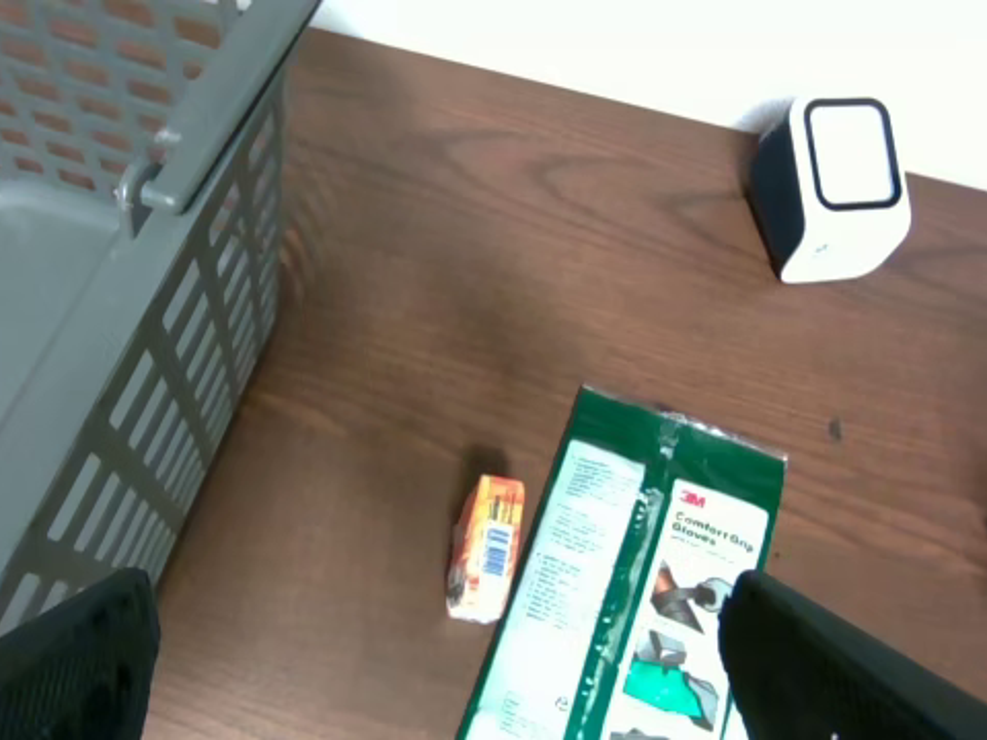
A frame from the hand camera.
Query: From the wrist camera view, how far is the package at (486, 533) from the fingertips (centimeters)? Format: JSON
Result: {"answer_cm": 27.6}
